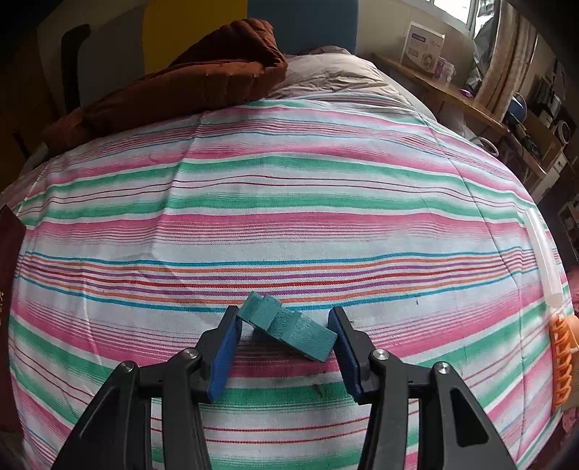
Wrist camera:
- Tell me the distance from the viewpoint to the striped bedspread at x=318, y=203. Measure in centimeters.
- I'd say 16.9 cm.
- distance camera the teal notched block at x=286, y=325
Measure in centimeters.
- It's 9.9 cm away.
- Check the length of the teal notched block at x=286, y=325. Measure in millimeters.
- I'd guess 48 mm.
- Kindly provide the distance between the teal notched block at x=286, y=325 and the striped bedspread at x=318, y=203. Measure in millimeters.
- Around 104 mm, point to point.
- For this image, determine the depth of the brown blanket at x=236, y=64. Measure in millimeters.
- The depth is 198 mm.
